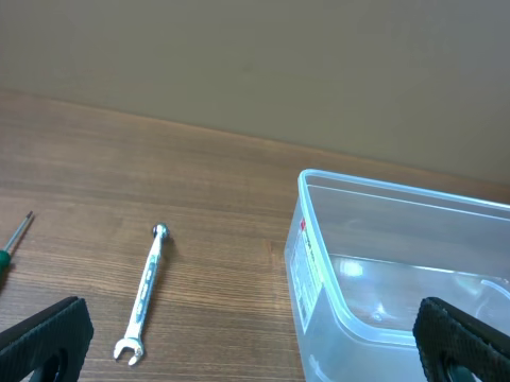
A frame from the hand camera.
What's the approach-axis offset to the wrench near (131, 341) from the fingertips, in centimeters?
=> Approximately 10.3 centimeters.
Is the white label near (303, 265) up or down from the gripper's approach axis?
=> It's down in the gripper's frame.
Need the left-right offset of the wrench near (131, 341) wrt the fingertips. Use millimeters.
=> Should be 89 millimeters to the left.
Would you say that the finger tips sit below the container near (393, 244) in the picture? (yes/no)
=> Yes.
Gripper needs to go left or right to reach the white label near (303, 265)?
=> Right, as far as I can tell.
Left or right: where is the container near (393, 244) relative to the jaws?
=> Right, I think.
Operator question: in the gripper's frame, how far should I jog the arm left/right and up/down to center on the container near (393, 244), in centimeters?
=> Go 15.2 centimeters to the right and 14.8 centimeters down.
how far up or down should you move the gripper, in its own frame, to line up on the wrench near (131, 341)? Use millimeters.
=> The up/down move of the end effector in its own frame that lines it up with the wrench near (131, 341) is 133 millimeters down.
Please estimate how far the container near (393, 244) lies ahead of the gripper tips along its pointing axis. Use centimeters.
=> Around 24.6 centimeters forward.
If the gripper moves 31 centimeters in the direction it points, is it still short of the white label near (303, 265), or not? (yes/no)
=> No.
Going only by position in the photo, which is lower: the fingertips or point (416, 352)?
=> In the photo, point (416, 352) appears lower than the fingertips.
